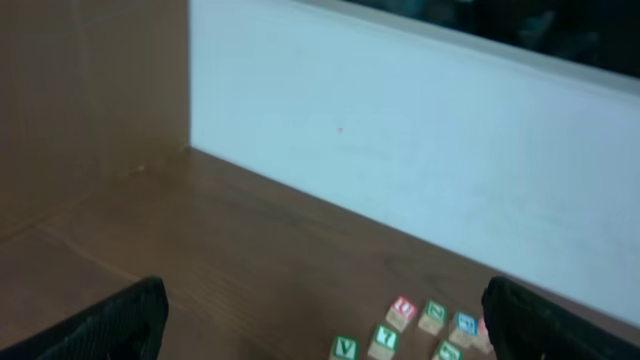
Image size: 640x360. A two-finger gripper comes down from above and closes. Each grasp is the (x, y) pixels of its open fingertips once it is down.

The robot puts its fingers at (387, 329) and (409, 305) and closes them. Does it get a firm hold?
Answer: Yes

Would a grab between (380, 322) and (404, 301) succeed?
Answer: Yes

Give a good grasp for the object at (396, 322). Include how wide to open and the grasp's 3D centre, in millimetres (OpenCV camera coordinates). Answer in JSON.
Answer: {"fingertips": [[385, 305], [414, 329]], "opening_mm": 52, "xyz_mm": [114, 203, 482]}

